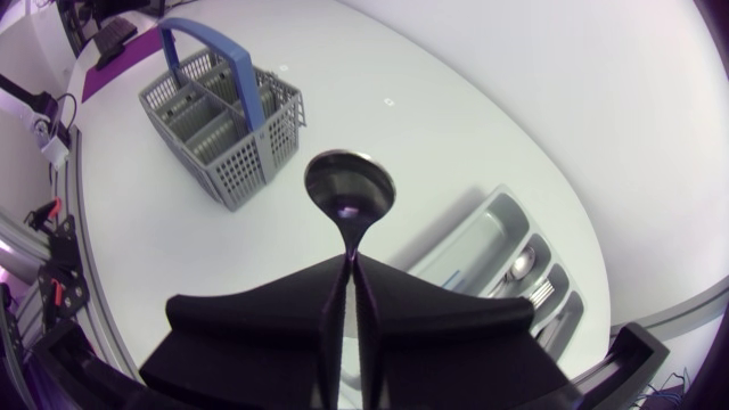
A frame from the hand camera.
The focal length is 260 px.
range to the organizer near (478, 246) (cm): 36.1
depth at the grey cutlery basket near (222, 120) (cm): 27.6
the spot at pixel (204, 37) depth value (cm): 18.4
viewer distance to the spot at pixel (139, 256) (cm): 27.3
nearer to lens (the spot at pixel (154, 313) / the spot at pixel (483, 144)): spot at pixel (154, 313)
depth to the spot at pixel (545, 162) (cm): 48.7
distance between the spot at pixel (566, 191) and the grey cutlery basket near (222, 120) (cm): 69.0
